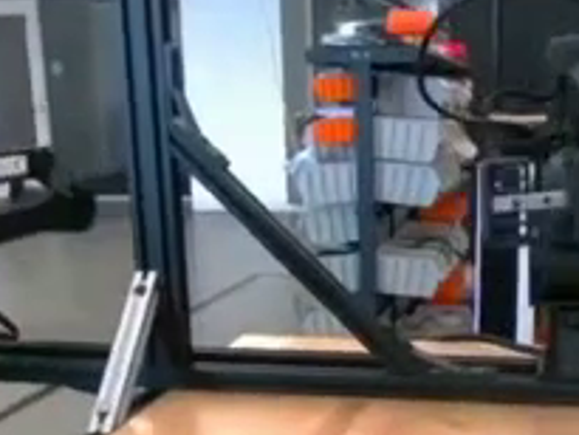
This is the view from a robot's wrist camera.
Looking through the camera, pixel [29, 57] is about 499.9 cm away.
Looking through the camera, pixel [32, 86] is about 500.5 cm away.
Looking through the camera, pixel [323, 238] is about 290.9 cm away.
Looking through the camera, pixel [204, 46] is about 506.2 cm away.
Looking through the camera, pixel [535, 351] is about 78.9 cm away.
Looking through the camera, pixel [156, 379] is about 81.6 cm away.
